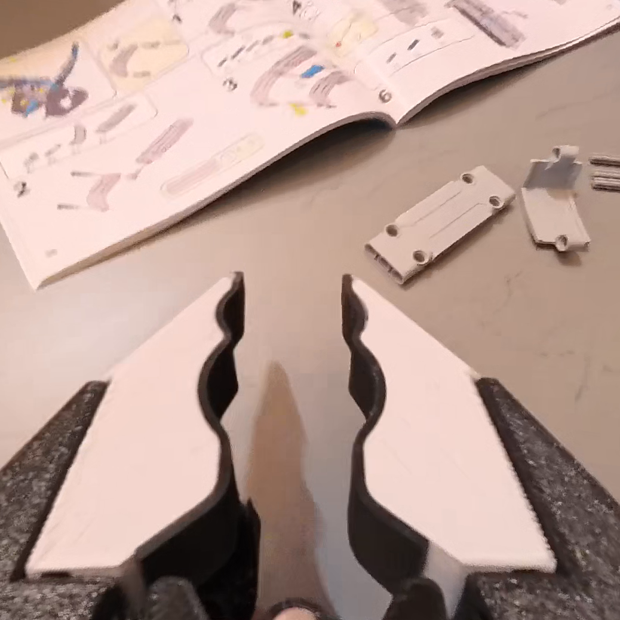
Of point (x=225, y=96) and point (x=138, y=484), which is a longer way from the camera? Point (x=225, y=96), it's more distant.
Of the open instruction booklet seen at (x=224, y=88) and point (x=499, y=450), which sits deeper in the scene? It would be the open instruction booklet seen at (x=224, y=88).
What's the range from the camera to point (x=165, y=407)? Roughly 86 mm.
How far does the camera sit from the flat grey panel seen at (x=441, y=225)? I'd say 209 mm.
